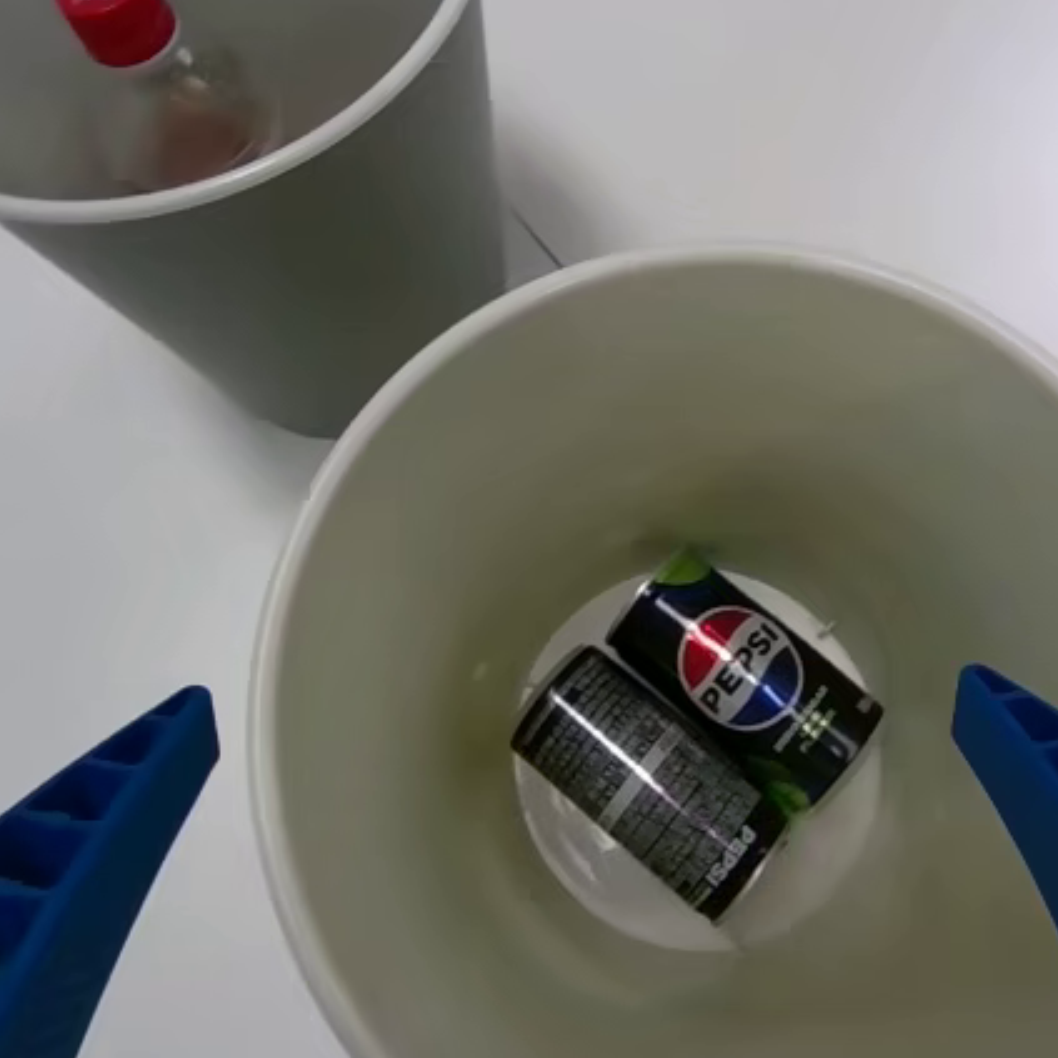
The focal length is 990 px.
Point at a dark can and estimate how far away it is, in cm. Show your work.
Pixel: (596, 734)
Edges: (542, 685), (755, 871)
Size in pixels = √((755 - 542)² + (871 - 685)²) = 283 px
Actual size ≈ 10.1 cm
Depth = focal length × actual size / size in pixels = 990 × 10.1 / 283 = 35.3 cm
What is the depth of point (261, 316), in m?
0.342
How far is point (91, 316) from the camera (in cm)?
51.5
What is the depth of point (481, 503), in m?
0.300
